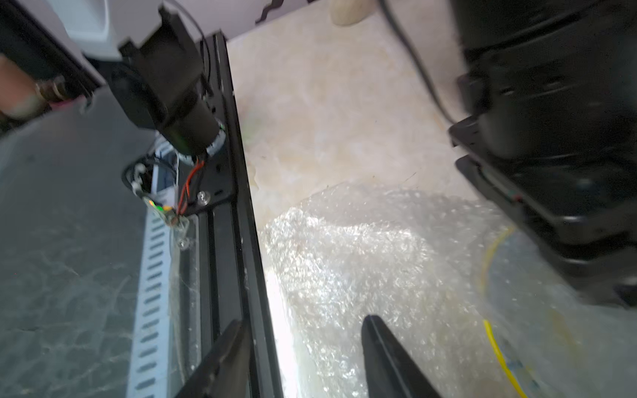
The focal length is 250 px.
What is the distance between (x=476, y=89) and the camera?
4.65 inches

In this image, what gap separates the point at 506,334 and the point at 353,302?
106 millimetres

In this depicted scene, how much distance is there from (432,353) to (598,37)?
0.601ft

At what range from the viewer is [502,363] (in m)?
0.17

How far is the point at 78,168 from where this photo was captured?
0.41 m

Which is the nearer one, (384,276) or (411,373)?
(411,373)

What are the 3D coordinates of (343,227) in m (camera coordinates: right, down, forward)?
(0.023, 0.025, 0.249)

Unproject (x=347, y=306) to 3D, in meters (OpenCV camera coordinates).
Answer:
(0.024, 0.084, 0.213)

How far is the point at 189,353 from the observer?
0.22 meters

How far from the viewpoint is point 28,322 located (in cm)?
27.3

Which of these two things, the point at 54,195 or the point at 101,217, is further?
the point at 54,195

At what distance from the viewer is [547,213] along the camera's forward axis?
11.3 centimetres

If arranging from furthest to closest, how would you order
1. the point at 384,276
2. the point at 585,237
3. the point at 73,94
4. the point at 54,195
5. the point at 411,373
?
the point at 73,94
the point at 54,195
the point at 384,276
the point at 585,237
the point at 411,373

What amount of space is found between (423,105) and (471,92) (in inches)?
7.80

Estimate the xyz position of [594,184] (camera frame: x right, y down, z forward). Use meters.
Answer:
(0.115, -0.006, 0.110)

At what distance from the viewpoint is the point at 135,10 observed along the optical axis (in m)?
0.19

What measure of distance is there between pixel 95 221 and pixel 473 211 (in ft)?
1.50

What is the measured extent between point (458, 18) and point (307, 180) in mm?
202

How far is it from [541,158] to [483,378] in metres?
0.14

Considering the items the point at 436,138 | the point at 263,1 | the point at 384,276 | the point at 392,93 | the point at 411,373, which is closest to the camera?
the point at 411,373

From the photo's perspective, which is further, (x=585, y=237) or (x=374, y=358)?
(x=585, y=237)

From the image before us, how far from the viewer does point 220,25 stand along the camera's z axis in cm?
53.2

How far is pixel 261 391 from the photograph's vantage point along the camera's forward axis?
0.644ft
